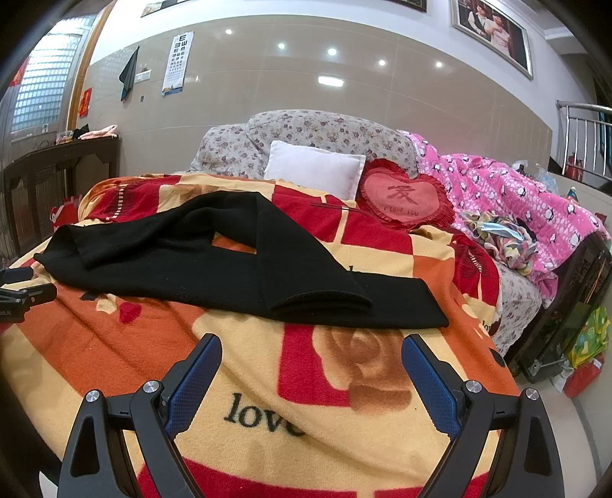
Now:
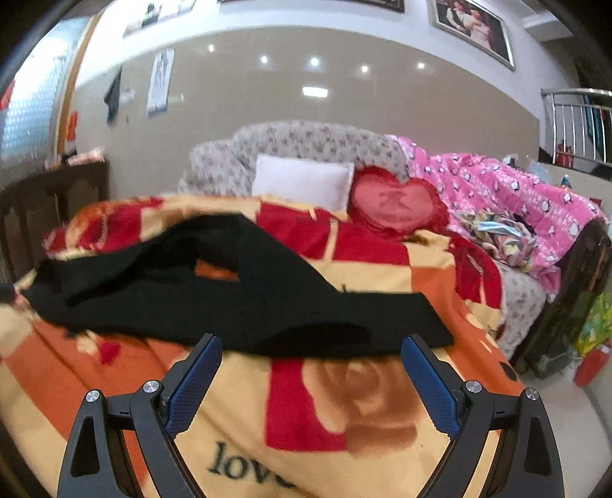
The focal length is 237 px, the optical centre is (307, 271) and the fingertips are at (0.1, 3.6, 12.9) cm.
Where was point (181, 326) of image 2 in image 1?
[201, 291]
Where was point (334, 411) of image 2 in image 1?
[340, 371]
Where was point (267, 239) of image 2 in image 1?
[282, 219]
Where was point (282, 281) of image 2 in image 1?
[296, 256]
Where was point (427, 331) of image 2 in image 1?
[425, 313]
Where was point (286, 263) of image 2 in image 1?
[299, 241]
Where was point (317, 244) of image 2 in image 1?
[328, 227]
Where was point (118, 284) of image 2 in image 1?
[137, 252]
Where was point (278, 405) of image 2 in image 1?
[289, 363]
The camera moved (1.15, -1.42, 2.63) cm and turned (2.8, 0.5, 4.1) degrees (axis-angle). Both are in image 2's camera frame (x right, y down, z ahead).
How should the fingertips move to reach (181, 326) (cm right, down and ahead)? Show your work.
Match in image 1: (201, 291)
Lens distortion: too large to triangulate
Depth by eye ≈ 20.1 cm
Right of the camera ≈ -12.2 cm
Down from the camera ≈ 5.3 cm
Offset = (right, down, depth) − fingertips = (-12.2, 5.3, 20.1) − (0.1, 3.6, 12.9) = (-12.3, 1.7, 7.2) cm
Between the fingers? no
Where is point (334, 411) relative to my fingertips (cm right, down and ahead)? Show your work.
Match in image 1: (340, 371)
Lens distortion: too large to triangulate
Depth by eye ≈ 15.7 cm
Right of the camera ≈ 2.1 cm
Down from the camera ≈ 10.6 cm
Offset = (right, down, depth) − fingertips = (2.1, 10.6, 15.7) − (0.1, 3.6, 12.9) = (2.0, 7.0, 2.8) cm
Between the fingers? no
